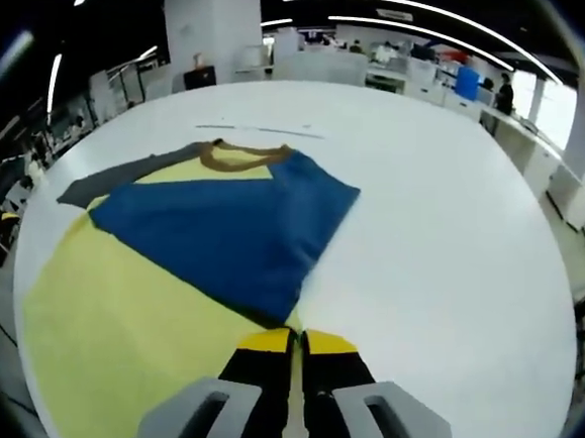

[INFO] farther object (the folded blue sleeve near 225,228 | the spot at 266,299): the folded blue sleeve near 225,228
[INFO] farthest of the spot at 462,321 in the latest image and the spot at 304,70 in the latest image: the spot at 304,70 in the latest image
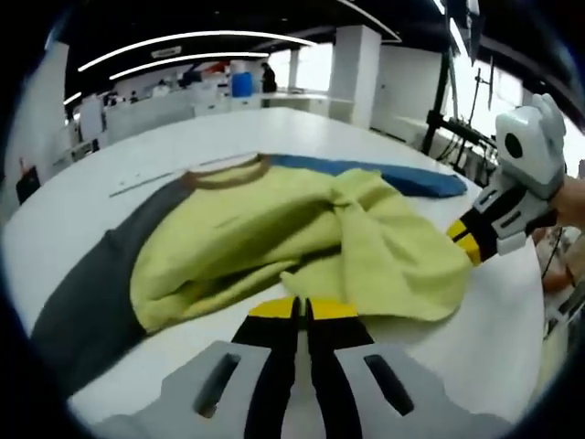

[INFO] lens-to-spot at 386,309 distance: 9.6 cm
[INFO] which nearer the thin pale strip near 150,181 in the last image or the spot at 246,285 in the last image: the spot at 246,285 in the last image
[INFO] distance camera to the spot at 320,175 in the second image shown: 25.6 cm
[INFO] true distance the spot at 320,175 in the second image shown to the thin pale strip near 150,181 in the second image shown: 27.1 cm
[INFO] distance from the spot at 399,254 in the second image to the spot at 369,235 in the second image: 3.3 cm
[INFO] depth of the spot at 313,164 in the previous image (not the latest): 23.7 cm
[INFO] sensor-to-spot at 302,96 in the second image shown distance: 248.6 cm
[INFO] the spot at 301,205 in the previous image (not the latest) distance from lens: 18.5 cm
